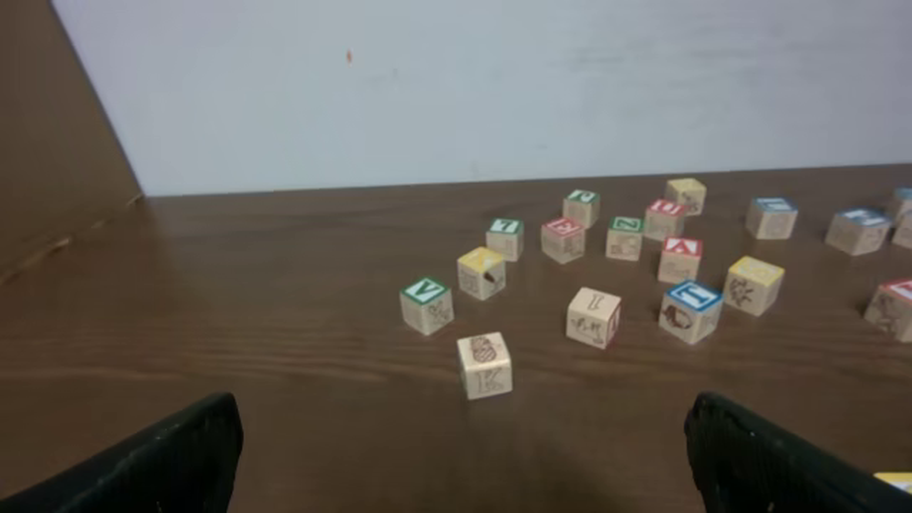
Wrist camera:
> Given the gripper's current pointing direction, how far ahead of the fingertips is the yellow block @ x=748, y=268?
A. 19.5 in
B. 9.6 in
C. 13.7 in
B. 9.6 in
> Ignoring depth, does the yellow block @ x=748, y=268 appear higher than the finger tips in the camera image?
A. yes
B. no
A. yes
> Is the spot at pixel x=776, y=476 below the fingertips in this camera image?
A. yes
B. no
A. yes
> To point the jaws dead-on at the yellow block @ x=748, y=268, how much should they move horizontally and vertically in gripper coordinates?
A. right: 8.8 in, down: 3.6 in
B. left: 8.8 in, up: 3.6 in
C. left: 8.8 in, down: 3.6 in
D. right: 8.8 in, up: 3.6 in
A. right: 8.8 in, down: 3.6 in
